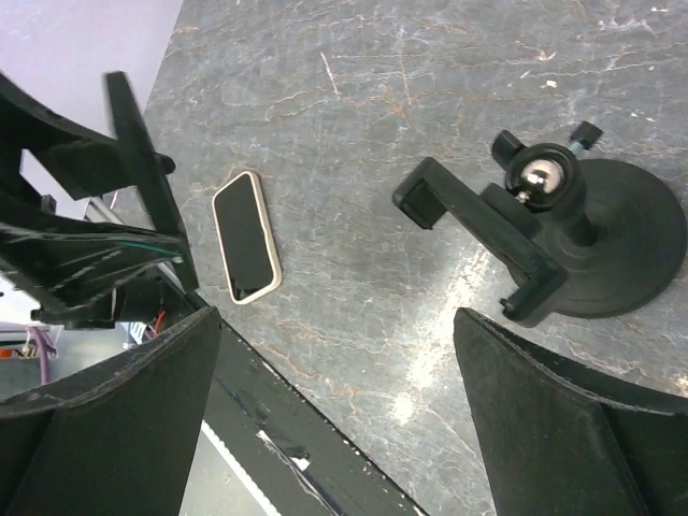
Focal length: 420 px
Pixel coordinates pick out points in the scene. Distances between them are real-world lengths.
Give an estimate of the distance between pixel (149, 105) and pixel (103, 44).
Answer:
Around 12.2 cm
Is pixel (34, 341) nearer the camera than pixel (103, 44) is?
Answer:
No
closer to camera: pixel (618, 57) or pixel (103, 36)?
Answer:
Pixel (618, 57)
